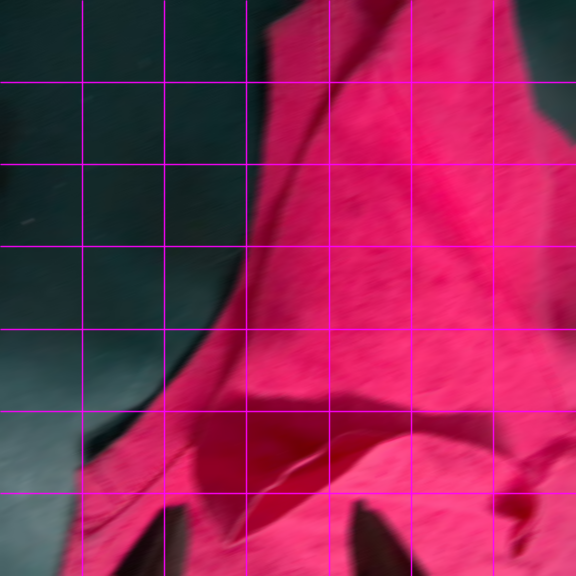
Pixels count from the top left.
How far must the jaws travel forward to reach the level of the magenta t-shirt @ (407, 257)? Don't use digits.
Eighty-five millimetres
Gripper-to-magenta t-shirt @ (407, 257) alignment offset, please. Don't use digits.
Right by fifty-six millimetres, up by forty-two millimetres
